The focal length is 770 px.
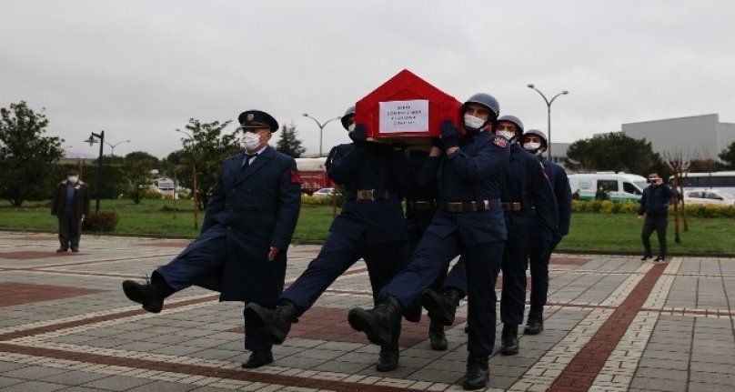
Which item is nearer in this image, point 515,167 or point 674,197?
point 515,167

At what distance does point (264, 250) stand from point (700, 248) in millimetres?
14927

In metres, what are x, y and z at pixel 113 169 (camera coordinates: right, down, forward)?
(-18.64, -1.93, 56.19)

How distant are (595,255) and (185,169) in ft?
87.3

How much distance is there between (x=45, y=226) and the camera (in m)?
26.0

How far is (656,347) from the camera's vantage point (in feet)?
20.6

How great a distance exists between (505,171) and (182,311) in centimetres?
392

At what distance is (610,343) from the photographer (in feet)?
21.3

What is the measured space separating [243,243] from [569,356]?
105 inches

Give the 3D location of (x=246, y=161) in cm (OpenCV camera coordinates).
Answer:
(-92, -26, 583)

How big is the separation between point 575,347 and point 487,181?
1.98 metres

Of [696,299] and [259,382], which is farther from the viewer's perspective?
[696,299]

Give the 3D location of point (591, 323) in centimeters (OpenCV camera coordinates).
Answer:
(221, 126, 757)

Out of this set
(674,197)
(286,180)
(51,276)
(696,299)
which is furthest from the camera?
(674,197)

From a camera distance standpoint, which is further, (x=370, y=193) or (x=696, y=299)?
(x=696, y=299)

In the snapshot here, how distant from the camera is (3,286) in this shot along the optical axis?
10.5 meters

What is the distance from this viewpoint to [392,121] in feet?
17.3

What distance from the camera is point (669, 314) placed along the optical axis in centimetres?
816

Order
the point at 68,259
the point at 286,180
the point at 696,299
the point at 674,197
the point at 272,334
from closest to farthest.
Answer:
1. the point at 272,334
2. the point at 286,180
3. the point at 696,299
4. the point at 68,259
5. the point at 674,197

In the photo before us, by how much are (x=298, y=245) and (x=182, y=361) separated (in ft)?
47.3

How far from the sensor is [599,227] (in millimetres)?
25766

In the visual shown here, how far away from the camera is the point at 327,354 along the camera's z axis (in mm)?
6125

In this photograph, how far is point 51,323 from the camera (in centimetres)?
741
